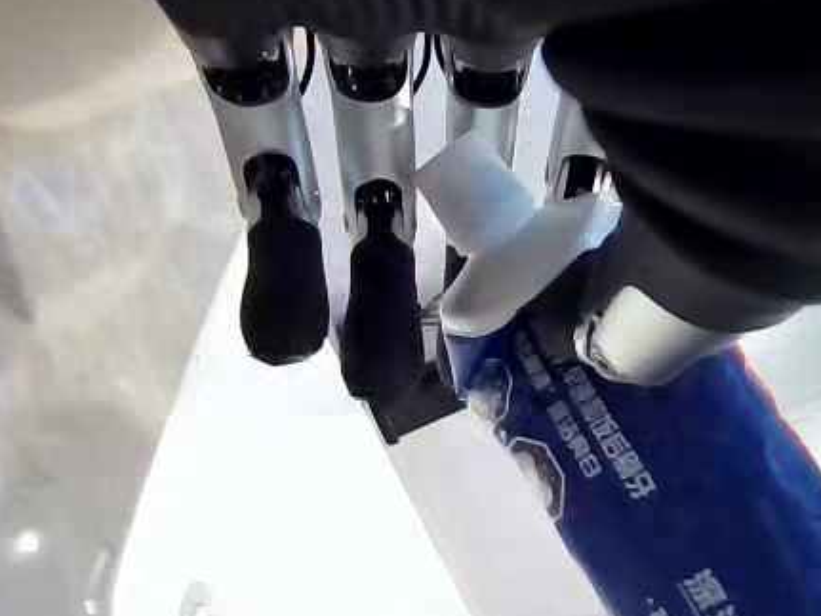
Looking at this photo, what's the depth of the white cap?
(a) 211 millimeters (b) 113 millimeters
Answer: b
What gripper opening do I need for the white cap? No need to be exact.
Answer: 17 millimeters
